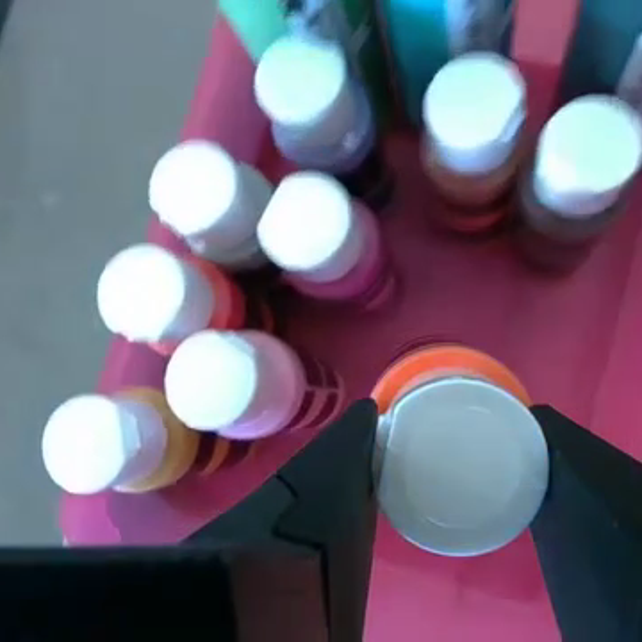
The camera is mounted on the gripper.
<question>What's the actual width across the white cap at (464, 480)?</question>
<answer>2.5 cm</answer>
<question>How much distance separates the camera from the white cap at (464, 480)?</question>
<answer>8.7 cm</answer>
